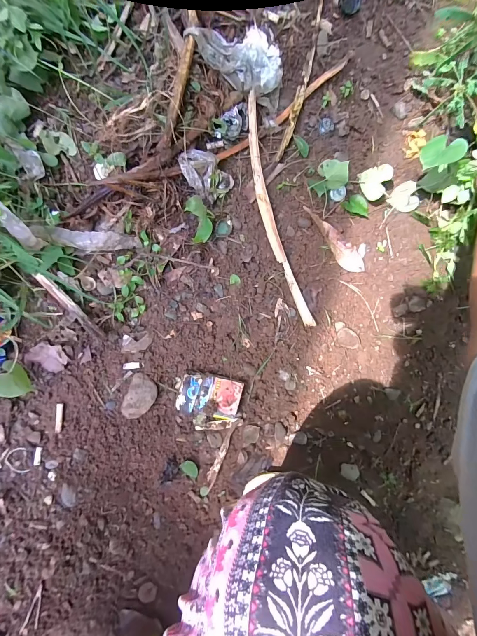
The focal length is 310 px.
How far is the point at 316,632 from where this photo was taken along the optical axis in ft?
0.434

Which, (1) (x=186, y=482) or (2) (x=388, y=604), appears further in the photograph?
(1) (x=186, y=482)

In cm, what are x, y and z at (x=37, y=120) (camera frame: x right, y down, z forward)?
(-26.7, -26.2, 41.1)

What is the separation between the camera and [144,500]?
1.534 ft

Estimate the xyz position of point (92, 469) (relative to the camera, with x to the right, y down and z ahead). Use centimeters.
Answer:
(-21.3, 22.1, 45.1)

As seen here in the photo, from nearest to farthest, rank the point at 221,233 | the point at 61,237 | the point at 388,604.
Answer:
1. the point at 388,604
2. the point at 61,237
3. the point at 221,233

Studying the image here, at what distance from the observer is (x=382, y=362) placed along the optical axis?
50.2 centimetres

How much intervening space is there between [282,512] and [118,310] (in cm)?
35.2

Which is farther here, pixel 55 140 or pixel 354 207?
pixel 354 207

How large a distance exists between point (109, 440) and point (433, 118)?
2.273 ft

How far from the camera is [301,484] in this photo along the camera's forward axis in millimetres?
199

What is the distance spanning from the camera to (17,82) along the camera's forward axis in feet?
1.312

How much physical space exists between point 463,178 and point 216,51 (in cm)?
37.8

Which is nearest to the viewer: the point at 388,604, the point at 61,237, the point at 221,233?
the point at 388,604

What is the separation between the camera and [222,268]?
46.5 centimetres

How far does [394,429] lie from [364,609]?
0.427 meters

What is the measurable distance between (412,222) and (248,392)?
1.244 ft

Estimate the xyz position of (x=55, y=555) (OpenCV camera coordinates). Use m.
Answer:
(-0.263, 0.343, 0.445)

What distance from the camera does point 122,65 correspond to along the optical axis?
0.425m

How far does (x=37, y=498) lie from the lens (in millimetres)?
445

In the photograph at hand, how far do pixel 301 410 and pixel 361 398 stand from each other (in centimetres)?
10.0

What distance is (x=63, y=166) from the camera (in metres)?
0.422

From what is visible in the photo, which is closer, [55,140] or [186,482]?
[55,140]
